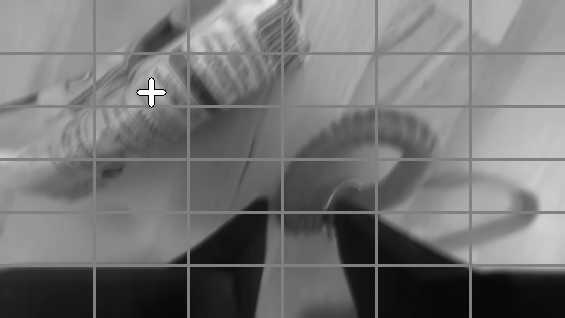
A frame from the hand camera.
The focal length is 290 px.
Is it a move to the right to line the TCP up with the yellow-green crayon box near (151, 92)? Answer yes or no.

No

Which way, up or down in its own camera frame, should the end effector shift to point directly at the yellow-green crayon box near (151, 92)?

It has to go up to point at the yellow-green crayon box near (151, 92).

